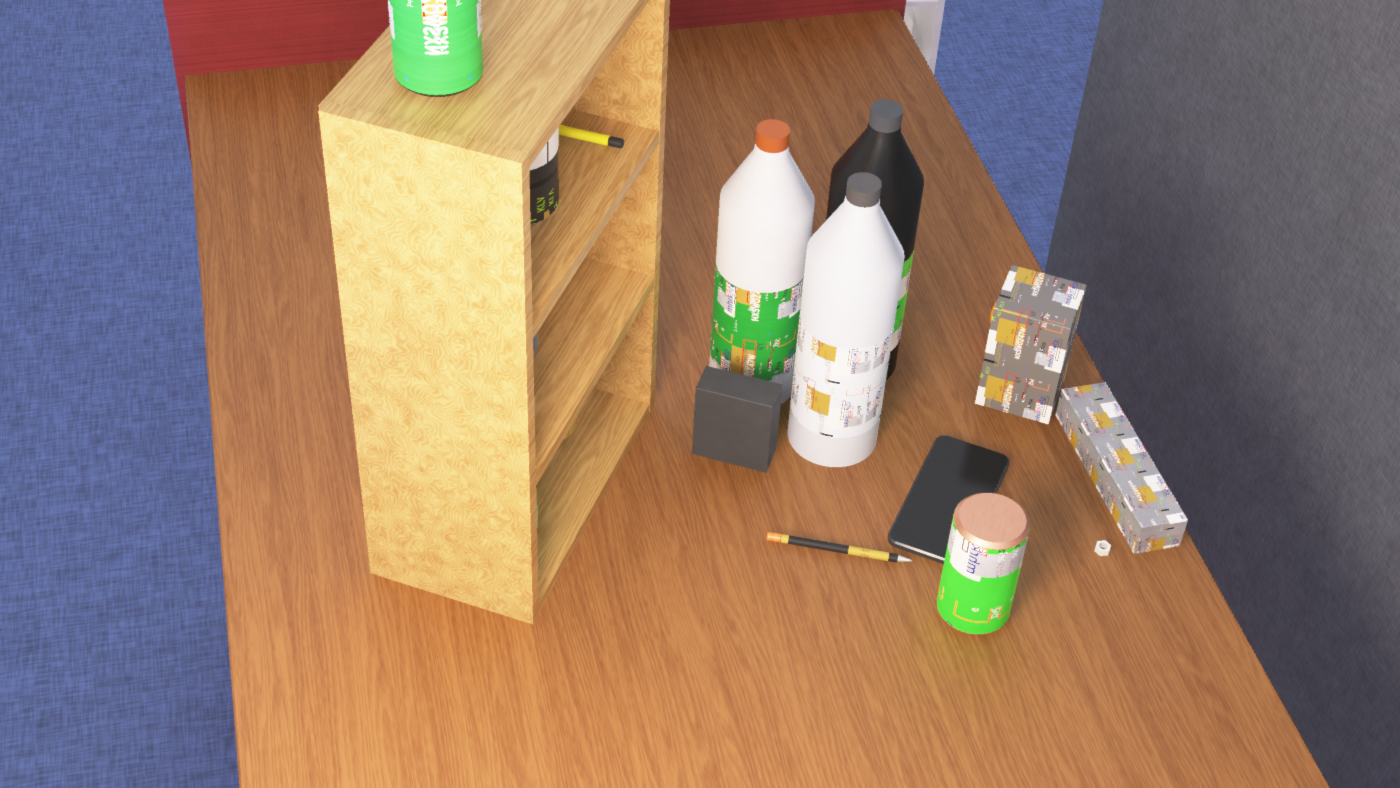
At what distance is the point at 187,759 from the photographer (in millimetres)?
2722

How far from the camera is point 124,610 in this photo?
9.550ft

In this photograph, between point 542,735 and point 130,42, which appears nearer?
point 542,735

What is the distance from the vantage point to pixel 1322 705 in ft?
7.293

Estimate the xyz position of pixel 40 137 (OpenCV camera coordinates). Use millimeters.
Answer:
(-1281, -498, 3747)

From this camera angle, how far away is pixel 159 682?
281.7cm

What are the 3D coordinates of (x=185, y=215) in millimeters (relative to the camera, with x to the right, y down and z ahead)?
(-958, -333, 3594)

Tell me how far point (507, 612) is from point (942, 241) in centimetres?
70.2

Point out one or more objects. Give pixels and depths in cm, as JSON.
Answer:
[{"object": "bottle", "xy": [761, 261], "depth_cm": 178.4}]

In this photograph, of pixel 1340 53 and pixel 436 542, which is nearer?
pixel 436 542

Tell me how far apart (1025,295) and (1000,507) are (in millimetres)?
282

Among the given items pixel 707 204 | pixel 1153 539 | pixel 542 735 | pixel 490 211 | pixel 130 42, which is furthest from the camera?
pixel 130 42

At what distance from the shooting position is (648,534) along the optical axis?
5.880 feet

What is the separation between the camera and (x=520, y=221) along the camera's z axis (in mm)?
1395

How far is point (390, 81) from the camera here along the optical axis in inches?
56.07

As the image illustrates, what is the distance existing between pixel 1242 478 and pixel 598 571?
95.5 cm

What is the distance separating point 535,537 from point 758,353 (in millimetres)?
337

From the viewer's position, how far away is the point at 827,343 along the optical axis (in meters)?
1.761
